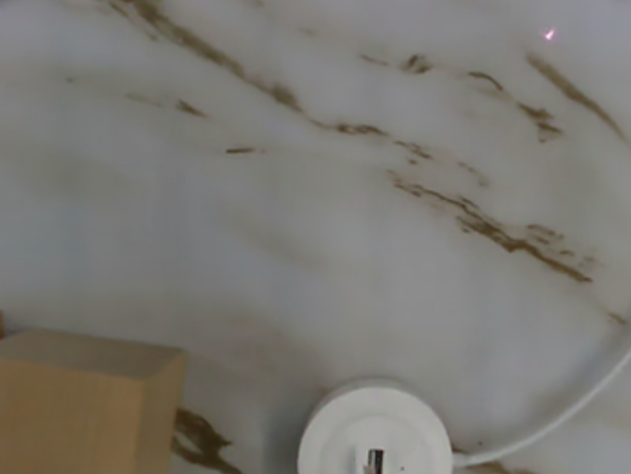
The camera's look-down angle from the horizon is 86 deg.
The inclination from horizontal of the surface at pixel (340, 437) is 11 deg.
